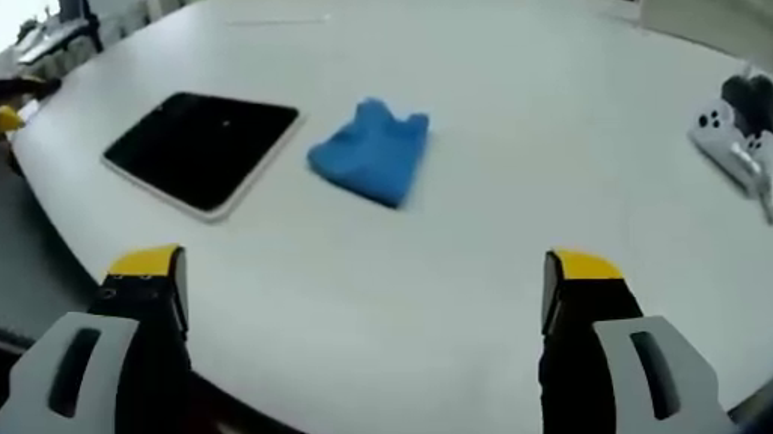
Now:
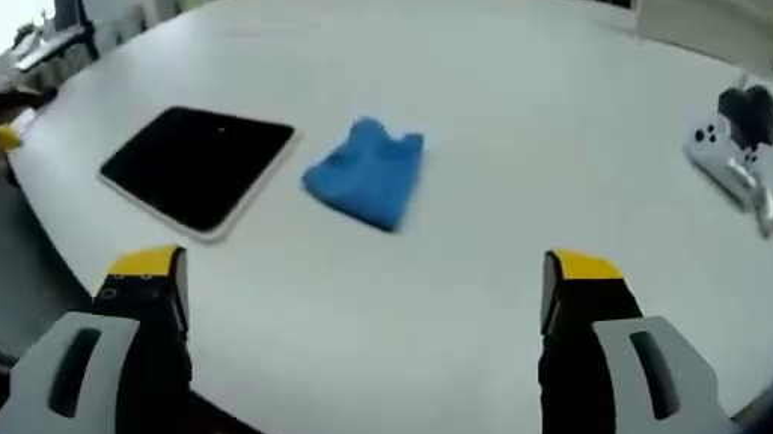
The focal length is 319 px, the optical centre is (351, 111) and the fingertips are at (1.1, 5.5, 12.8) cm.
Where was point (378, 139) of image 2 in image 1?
[384, 119]
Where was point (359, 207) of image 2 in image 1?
[364, 184]
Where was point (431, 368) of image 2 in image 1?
[436, 352]
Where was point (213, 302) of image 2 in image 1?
[214, 286]
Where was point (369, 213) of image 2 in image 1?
[374, 190]
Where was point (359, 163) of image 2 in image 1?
[364, 142]
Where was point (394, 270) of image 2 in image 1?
[398, 252]
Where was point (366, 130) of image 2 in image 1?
[372, 110]
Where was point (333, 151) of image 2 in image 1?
[339, 130]
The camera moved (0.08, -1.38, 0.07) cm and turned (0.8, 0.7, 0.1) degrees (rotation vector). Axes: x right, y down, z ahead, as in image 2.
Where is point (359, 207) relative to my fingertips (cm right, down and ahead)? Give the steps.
Same point in image 1: (364, 184)
Lens distortion: too large to triangulate
Estimated depth ≈ 24.0 cm
Right of the camera ≈ 0.6 cm
Down from the camera ≈ 7.5 cm
From the fingertips = (right, down, depth) − fingertips = (0.6, 7.5, 24.0) − (1.1, 5.5, 12.8) = (-0.5, 2.0, 11.2) cm
Would the fingertips close on that exact spot? no
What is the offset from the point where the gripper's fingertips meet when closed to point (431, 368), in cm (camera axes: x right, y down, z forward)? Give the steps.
Same point in image 1: (436, 352)
Lens distortion: too large to triangulate
Estimated depth ≈ 13.7 cm
Right of the camera ≈ 4.7 cm
Down from the camera ≈ 15.1 cm
From the fingertips = (right, down, depth) − fingertips = (4.7, 15.1, 13.7) − (1.1, 5.5, 12.8) = (3.6, 9.6, 0.9) cm
Would the fingertips close on that exact spot? no
